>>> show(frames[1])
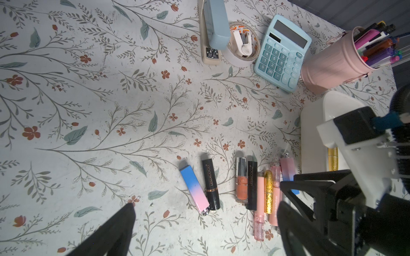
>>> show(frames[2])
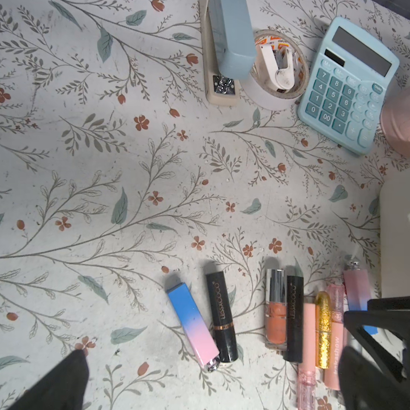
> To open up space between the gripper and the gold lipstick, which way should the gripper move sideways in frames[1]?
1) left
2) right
1
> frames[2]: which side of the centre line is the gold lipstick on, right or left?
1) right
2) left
1
